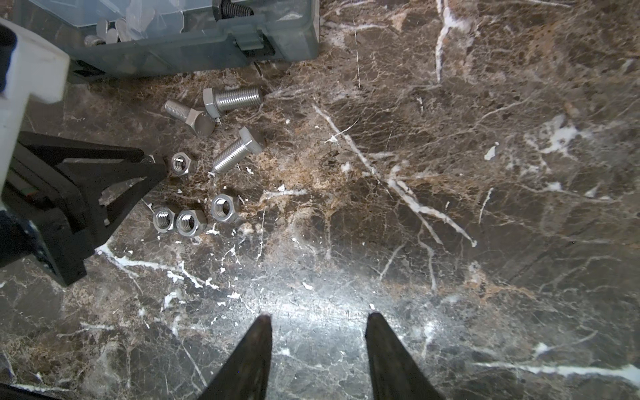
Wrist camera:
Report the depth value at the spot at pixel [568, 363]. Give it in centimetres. The camera is 16.2 centimetres from the spot at pixel [568, 363].
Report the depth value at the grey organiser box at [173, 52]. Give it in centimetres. The camera is 19.3 centimetres from the grey organiser box at [173, 52].
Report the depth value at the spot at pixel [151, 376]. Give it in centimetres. The camera is 23.2 centimetres from the spot at pixel [151, 376].
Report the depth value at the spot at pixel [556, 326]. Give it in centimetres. The camera is 16.5 centimetres from the spot at pixel [556, 326].
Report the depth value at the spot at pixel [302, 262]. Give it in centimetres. The camera is 20.4 centimetres from the spot at pixel [302, 262].
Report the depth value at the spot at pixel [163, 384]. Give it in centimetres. The camera is 22.9 centimetres from the spot at pixel [163, 384].
